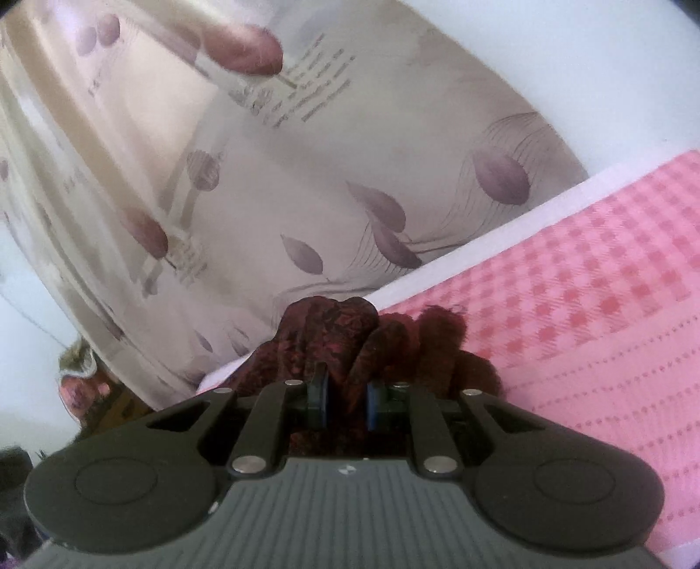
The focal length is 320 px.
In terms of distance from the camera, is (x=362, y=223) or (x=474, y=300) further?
(x=362, y=223)

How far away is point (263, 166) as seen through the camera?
17.21 inches

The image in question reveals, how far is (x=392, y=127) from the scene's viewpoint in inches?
13.15

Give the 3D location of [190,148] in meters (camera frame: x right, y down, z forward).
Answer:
(-0.253, -0.242, 0.461)

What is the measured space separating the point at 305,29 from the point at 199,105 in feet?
0.705

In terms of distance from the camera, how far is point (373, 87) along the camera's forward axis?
31.4 centimetres

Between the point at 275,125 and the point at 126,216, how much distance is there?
0.402 meters

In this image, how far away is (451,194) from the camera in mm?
359

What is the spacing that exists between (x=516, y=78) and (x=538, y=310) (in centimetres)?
24.9

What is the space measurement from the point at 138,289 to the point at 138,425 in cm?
90.4

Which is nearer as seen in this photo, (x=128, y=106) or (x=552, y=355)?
(x=552, y=355)

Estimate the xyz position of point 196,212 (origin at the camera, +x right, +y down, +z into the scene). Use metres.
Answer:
(-0.268, -0.150, 0.540)

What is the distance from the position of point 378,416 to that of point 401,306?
30.4 cm

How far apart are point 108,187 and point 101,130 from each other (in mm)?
140

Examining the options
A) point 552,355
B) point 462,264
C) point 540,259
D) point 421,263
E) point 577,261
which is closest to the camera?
point 552,355

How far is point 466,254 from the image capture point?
36.1 cm

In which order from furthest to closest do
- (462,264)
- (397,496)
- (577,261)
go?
(462,264) > (577,261) > (397,496)

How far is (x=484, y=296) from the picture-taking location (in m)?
0.274

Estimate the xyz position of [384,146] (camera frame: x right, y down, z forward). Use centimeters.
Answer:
(4.8, -17.0, 34.8)

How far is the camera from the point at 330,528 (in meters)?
0.041

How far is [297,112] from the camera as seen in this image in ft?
1.105

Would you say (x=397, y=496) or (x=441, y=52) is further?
(x=441, y=52)

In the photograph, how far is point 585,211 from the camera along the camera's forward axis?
0.235 m
